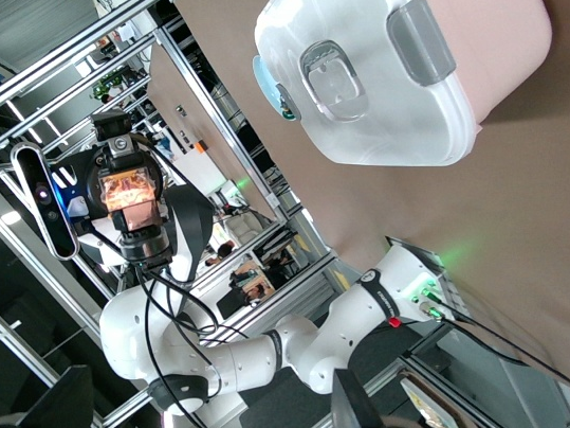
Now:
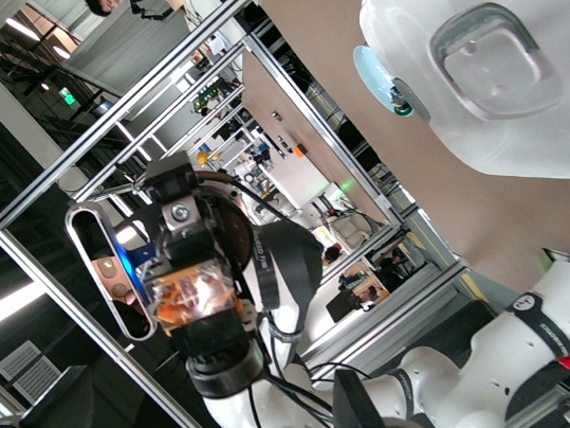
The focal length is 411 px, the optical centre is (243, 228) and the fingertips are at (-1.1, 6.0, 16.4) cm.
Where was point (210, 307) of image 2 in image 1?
[139, 198]
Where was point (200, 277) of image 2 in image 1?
[135, 178]
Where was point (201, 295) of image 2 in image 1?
[134, 190]
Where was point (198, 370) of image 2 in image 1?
[127, 242]
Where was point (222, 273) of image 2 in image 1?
[150, 179]
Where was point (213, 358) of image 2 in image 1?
[138, 233]
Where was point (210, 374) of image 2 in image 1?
[136, 243]
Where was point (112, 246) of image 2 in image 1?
[49, 181]
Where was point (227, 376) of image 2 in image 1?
[147, 245]
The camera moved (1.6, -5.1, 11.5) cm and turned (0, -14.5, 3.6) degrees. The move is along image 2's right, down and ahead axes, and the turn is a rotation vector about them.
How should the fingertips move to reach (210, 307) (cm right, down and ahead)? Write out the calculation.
Match in image 1: (139, 198)
Lens distortion: small
With the camera's turn undone = (139, 198) rotated by (0, 14.5, -3.6) degrees = (243, 202)
Disparity in y = 202 - 307 = -105 px
Pixels from centre = 202 - 228 = -26 px
Depth = (focal length * move down - pixels from centre * move ahead) / disparity = (411 * (-5.1) - (-26) * 11.5) / (-105) = (-2096.1 - (-299)) / (-105) = -1797.1 / (-105) = 17.1 cm
Right of the camera = (x - centre x) * depth / focal length = (210 - 243) * 17.1 / 411 = -1.4 cm
Down from the camera = (y - centre y) * depth / focal length = (307 - 228) * 17.1 / 411 = 3.3 cm
From the fingertips = (right, down, depth) - fingertips = (-1.4, 3.3, 17.1) - (-1.1, 6.0, 16.4) = (-0.3, -2.7, 0.7) cm
Between the fingers? no
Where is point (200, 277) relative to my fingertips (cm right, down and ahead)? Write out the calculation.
Match in image 1: (135, 178)
Lens distortion: small
With the camera's turn undone = (135, 178) rotated by (0, 14.5, -3.6) degrees = (239, 183)
Disparity in y = 183 - 277 = -94 px
Pixels from centre = 183 - 228 = -45 px
Depth = (focal length * move down - pixels from centre * move ahead) / disparity = (411 * (-5.1) - (-45) * 11.5) / (-94) = (-2096.1 - (-517.5)) / (-94) = -1578.6 / (-94) = 16.8 cm
Right of the camera = (x - centre x) * depth / focal length = (200 - 243) * 16.8 / 411 = -1.8 cm
Down from the camera = (y - centre y) * depth / focal length = (277 - 228) * 16.8 / 411 = 2.0 cm
From the fingertips = (right, down, depth) - fingertips = (-1.8, 2.0, 16.8) - (-1.1, 6.0, 16.4) = (-0.7, -4.0, 0.4) cm
Between the fingers? no
